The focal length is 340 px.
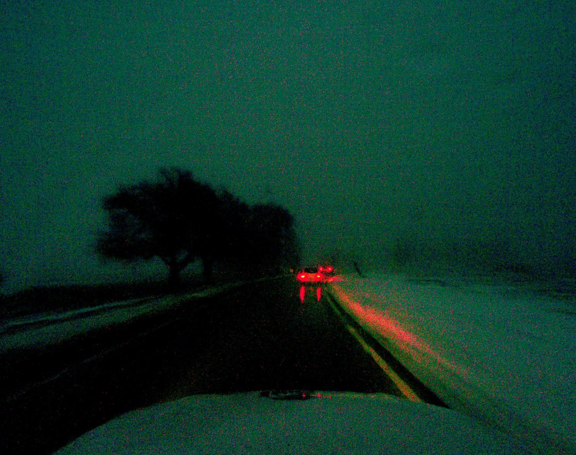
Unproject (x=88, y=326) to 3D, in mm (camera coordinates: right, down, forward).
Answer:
(-4790, 2355, 7816)

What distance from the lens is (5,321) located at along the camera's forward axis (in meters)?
11.3

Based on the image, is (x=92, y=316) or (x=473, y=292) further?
(x=473, y=292)

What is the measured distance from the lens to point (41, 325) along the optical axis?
907 cm

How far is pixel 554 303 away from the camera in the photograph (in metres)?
12.9

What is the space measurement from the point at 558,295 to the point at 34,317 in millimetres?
21827

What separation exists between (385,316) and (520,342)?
3112mm

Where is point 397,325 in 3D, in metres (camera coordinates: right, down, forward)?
(2.50, 2.24, 7.58)

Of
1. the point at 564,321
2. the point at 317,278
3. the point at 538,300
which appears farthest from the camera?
the point at 317,278

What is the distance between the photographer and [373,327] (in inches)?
319

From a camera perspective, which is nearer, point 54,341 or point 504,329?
point 54,341

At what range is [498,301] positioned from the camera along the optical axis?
44.8 feet

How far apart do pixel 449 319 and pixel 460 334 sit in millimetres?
2170

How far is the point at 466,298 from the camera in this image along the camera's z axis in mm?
15182

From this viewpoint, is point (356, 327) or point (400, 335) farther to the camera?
point (356, 327)

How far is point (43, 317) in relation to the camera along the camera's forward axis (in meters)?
11.8

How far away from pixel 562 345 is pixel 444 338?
2.17m

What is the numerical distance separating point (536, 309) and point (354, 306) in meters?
6.11

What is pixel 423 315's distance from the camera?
956 cm

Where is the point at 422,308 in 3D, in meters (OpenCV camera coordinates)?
(4.82, 2.87, 11.87)

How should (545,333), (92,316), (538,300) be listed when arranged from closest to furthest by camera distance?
(545,333)
(92,316)
(538,300)

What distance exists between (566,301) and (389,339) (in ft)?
38.0

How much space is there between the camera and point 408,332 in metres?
6.88
